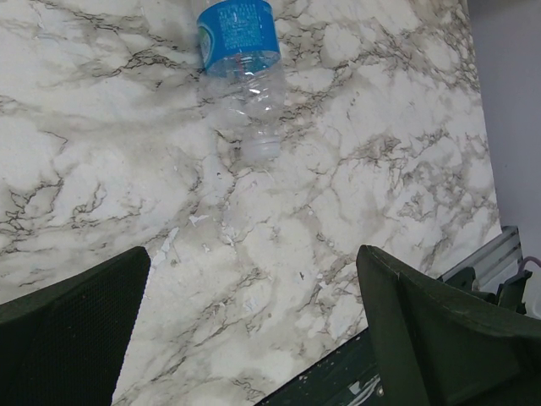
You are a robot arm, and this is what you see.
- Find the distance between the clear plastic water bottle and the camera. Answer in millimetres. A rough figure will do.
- 279 millimetres from the camera.
